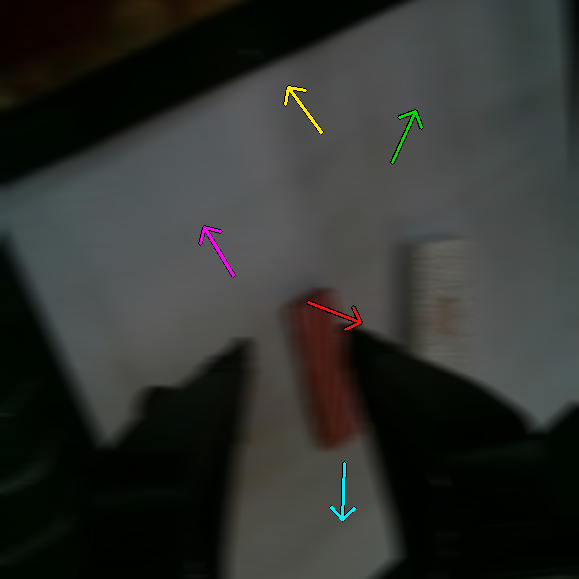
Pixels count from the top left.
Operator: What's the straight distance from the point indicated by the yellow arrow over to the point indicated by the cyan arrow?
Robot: Around 214 mm.
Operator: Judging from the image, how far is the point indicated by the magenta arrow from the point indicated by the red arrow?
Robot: Around 107 mm, point to point.
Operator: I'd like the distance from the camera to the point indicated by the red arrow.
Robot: The point indicated by the red arrow sits about 229 mm away.
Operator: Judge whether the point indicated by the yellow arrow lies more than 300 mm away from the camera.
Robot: nope
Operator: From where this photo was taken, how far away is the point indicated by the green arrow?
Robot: It's roughly 220 mm from the lens.
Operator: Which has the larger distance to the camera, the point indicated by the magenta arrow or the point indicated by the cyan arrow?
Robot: It's the point indicated by the cyan arrow.
